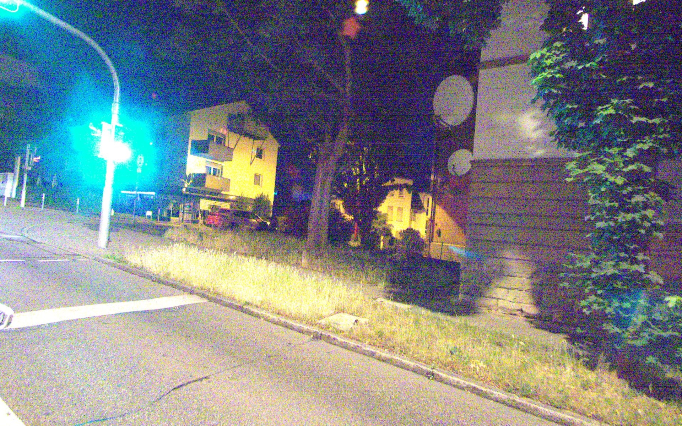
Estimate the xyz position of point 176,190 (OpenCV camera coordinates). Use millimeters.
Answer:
(-13824, -2573, 29161)

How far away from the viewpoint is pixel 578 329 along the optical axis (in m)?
6.23

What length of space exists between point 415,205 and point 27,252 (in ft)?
128

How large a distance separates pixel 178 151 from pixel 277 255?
23441mm

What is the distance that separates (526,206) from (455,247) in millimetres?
13865

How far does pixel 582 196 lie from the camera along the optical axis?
6330 millimetres

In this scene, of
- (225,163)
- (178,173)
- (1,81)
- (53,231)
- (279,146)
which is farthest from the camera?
(279,146)

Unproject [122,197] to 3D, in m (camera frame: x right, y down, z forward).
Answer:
(-21.50, -2.32, 34.27)

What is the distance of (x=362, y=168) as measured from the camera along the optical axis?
76.6 ft

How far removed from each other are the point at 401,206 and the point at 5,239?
36.7 metres

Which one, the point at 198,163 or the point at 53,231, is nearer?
the point at 53,231

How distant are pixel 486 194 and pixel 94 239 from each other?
11.2m

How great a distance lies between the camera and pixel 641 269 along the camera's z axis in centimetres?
355

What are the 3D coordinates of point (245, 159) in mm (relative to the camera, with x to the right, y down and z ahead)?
(-9572, -5944, 34531)

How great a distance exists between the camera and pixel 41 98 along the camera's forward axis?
76.5 feet

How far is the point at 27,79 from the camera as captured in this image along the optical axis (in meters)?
19.3

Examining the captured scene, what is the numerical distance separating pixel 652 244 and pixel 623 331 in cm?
101

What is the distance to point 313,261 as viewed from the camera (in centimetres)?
1057

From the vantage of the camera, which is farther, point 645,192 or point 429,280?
point 429,280

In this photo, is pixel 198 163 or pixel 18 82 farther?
pixel 198 163

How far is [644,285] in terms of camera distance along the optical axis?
11.8ft

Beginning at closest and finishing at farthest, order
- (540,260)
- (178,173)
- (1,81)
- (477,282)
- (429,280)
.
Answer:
(540,260), (477,282), (429,280), (1,81), (178,173)

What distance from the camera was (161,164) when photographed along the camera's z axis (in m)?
31.7
